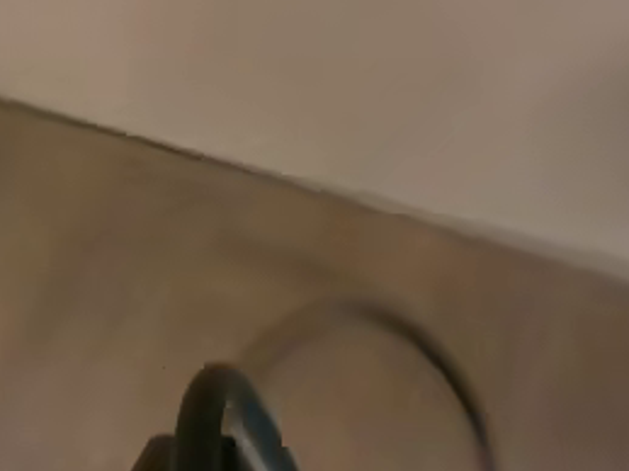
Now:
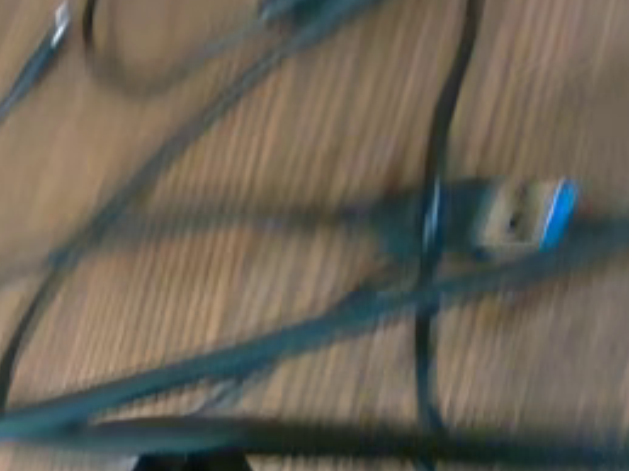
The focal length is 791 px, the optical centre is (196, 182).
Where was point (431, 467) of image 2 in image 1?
out of view
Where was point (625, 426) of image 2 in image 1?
out of view
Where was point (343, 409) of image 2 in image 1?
out of view
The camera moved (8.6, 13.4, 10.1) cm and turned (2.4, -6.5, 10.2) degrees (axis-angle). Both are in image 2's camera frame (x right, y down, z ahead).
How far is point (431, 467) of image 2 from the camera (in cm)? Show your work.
Same point in image 1: out of view, so can't triangulate
Depth ≈ 14.9 cm
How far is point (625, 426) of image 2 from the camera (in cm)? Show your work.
Same point in image 1: out of view, so can't triangulate
Depth ≈ 13.3 cm
